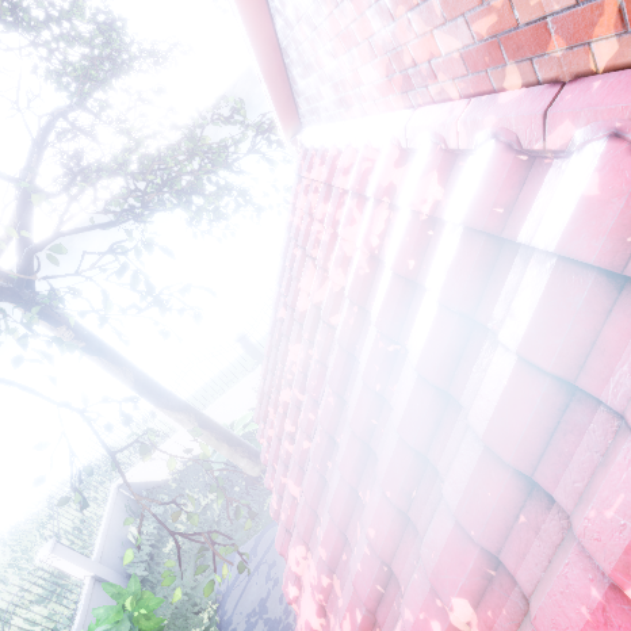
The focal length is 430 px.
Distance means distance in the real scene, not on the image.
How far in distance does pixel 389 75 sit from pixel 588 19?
5.60ft

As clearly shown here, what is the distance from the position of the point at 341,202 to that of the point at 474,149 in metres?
2.17

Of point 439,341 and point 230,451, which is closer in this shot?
point 439,341

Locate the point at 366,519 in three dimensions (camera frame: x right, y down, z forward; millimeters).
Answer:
(345, 1356, 2790)

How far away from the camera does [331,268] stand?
4153 millimetres

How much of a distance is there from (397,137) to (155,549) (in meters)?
13.6

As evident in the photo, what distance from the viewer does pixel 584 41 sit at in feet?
4.83

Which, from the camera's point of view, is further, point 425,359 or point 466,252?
point 425,359

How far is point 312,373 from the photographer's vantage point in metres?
4.42

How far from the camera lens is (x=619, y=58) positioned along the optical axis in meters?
1.39

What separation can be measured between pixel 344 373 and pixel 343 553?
1.42 meters

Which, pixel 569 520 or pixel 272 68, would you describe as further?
pixel 272 68

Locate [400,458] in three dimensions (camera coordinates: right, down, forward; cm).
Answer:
(50, 84, 247)

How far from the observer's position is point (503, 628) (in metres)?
1.63

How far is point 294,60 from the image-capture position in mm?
4598

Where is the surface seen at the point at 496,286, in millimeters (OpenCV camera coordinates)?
(848, -133, 1956)

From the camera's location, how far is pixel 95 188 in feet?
24.9

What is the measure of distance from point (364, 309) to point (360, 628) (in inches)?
88.2

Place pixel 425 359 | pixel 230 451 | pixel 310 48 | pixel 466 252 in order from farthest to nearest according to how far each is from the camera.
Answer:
pixel 230 451, pixel 310 48, pixel 425 359, pixel 466 252

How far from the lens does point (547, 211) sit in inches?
63.8

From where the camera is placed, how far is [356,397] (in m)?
3.20

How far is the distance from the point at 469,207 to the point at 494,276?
37 cm

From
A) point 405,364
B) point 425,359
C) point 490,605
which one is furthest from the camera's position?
point 405,364
